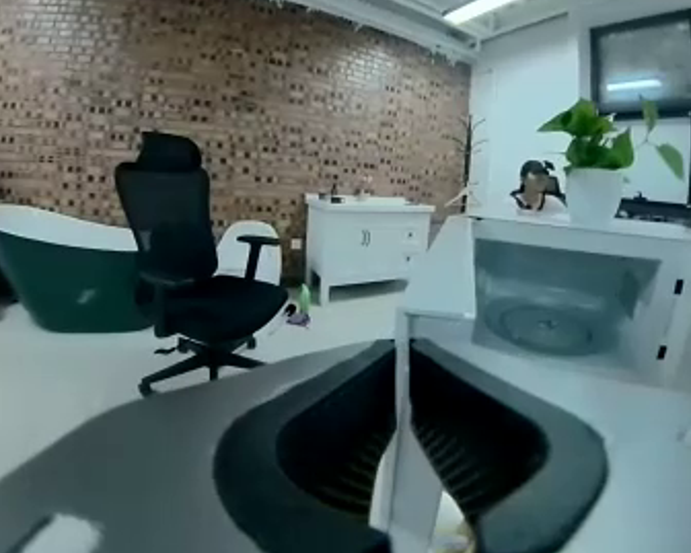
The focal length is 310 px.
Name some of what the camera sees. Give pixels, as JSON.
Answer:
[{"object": "door", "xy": [402, 463]}]

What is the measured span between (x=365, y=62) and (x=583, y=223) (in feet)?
9.150

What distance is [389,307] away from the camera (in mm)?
2571

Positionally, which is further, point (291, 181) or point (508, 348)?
point (291, 181)

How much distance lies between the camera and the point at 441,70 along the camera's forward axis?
2749 mm

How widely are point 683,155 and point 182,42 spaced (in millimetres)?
4041

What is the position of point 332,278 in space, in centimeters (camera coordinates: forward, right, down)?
(260.2, -11.0, 1.8)

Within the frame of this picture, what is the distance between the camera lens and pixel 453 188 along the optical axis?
10.663 feet

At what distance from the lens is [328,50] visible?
2271 mm

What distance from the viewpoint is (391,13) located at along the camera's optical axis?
2.288 meters

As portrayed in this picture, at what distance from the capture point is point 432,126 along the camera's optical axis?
2.911 meters

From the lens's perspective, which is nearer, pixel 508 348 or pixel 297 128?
pixel 508 348

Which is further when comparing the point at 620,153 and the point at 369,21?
the point at 369,21

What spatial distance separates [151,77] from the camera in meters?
1.878

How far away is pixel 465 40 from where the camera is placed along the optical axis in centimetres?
265.4

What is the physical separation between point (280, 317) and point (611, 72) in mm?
3486

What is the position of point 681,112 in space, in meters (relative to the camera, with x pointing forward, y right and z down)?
(1.293, 2.578, -1.123)

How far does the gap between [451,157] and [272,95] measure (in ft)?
6.585
